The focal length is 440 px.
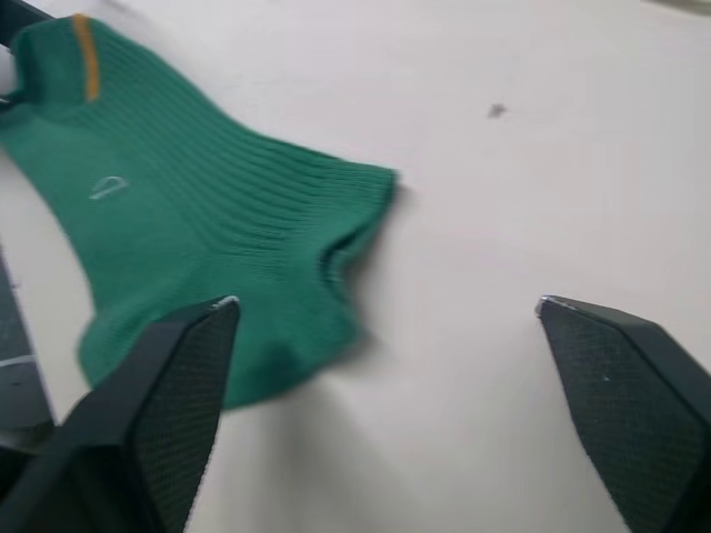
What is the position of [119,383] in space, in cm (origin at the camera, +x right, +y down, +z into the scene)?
(-3.3, 1.7, 6.1)

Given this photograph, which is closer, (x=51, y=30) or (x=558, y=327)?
(x=558, y=327)

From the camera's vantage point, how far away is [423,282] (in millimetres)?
111

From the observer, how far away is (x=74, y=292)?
140 millimetres

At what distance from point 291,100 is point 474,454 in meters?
0.138

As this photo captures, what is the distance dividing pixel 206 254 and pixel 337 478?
0.075 meters

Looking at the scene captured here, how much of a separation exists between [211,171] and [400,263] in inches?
3.08

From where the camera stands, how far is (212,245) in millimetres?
133

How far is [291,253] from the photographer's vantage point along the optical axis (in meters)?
0.123

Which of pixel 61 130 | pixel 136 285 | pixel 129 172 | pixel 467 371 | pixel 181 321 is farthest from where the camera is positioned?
pixel 61 130

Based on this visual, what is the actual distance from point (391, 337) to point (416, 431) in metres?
0.022

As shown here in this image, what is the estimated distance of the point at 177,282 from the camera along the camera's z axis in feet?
0.420

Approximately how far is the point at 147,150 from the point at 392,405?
137mm

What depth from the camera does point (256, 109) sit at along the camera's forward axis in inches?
6.74

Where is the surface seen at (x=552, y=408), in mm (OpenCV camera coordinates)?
(40, 29, 88)

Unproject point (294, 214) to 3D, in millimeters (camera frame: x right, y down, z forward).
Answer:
(-18, -15, 132)

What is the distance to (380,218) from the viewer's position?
124 mm

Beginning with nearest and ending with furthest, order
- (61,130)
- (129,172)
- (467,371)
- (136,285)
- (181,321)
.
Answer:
(181,321) < (467,371) < (136,285) < (129,172) < (61,130)

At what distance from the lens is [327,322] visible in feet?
0.358

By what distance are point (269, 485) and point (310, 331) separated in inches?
1.41

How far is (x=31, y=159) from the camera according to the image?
7.39 inches

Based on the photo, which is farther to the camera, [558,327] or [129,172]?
[129,172]

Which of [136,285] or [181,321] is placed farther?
[136,285]
